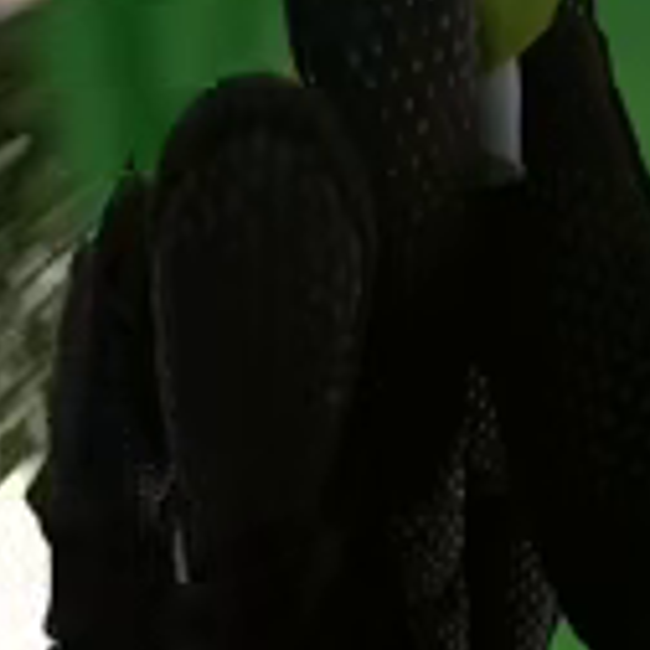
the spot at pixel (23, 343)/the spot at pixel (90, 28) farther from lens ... the spot at pixel (23, 343)
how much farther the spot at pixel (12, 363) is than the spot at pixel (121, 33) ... 1.3 meters
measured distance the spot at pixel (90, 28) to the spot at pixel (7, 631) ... 2.1 meters
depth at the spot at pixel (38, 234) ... 2.6 meters
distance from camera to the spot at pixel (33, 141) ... 2.6 meters
